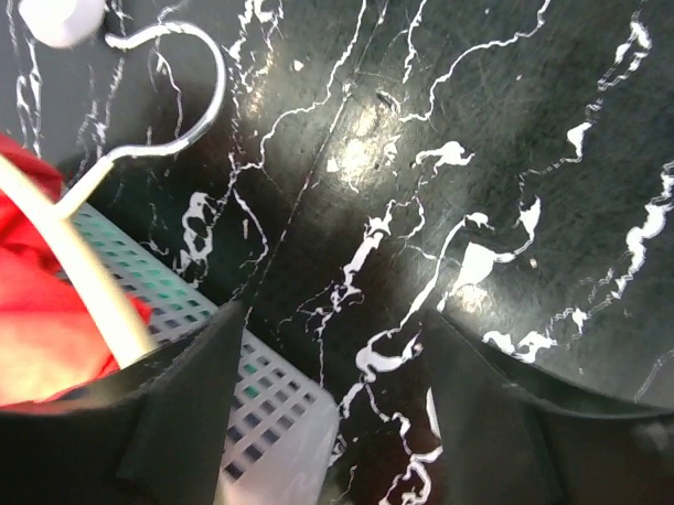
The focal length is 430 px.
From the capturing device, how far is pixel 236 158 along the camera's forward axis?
0.230m

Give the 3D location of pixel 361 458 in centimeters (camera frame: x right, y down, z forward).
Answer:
(1.4, 11.7, 24.4)

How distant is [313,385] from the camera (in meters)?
0.232

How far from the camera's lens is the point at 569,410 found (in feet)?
0.198

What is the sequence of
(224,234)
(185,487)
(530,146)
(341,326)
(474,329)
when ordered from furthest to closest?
(224,234) → (341,326) → (474,329) → (530,146) → (185,487)

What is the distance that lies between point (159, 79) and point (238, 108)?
0.187 feet

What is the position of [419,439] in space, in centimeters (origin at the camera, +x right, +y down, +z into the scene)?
(4.3, 9.7, 22.3)

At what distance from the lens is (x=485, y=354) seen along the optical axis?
97 mm

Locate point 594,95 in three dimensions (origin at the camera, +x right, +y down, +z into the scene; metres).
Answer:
(0.092, -0.056, 0.153)

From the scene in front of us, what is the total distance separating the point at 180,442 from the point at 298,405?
128 millimetres

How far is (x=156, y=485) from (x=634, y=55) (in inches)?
7.29

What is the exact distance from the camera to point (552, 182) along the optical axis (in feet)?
0.545

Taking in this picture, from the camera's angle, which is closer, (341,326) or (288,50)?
(288,50)

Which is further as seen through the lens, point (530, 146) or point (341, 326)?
point (341, 326)

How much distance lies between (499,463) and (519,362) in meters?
0.022

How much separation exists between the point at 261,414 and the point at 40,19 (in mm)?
235

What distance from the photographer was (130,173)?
0.270m

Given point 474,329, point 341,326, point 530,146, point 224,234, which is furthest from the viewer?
point 224,234

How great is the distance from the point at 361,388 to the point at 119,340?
13.4 cm

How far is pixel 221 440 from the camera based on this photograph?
0.372 ft

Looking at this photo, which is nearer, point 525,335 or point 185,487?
point 185,487

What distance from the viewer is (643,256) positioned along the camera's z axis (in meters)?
0.158

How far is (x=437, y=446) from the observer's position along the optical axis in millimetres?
219
